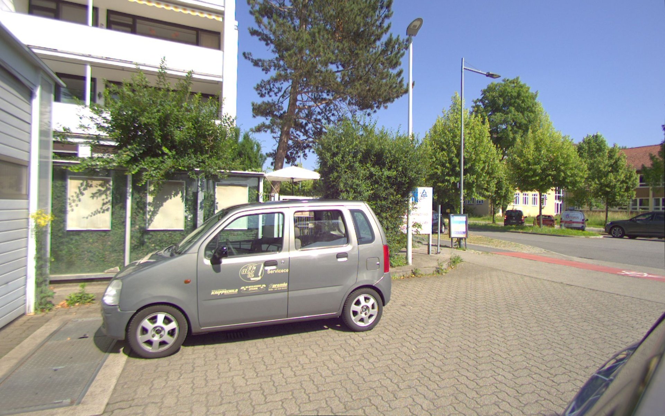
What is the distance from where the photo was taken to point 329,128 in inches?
286

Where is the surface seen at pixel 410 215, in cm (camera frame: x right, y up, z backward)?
(197, -25, -821)

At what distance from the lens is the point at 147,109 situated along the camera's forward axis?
574cm

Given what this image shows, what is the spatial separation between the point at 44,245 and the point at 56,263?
95cm

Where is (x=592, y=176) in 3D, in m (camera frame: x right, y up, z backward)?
(21.28, 2.10, -27.66)

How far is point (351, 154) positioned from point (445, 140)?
15.1 meters

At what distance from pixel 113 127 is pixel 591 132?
61358 millimetres

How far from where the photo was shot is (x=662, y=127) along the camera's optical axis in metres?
36.9

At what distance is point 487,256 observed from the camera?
1120 centimetres

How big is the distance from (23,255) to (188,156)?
2661mm

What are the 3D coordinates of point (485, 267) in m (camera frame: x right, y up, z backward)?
(3.99, -1.53, -8.71)

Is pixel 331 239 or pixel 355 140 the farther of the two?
pixel 355 140

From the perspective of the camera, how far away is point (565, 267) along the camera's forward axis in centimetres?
928

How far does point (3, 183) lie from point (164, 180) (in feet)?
7.09

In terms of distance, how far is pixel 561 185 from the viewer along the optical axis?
78.3 ft

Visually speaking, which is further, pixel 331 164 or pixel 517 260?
pixel 517 260

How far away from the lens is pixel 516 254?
12065 mm

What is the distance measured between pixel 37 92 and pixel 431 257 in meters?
8.58

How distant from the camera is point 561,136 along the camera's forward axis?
23212 millimetres

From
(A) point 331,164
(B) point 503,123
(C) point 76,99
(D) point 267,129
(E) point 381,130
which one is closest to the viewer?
(C) point 76,99

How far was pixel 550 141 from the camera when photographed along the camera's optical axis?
917 inches

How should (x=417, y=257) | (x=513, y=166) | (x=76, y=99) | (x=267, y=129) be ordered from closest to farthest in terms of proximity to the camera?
(x=76, y=99)
(x=417, y=257)
(x=267, y=129)
(x=513, y=166)

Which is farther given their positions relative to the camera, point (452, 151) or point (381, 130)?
point (452, 151)
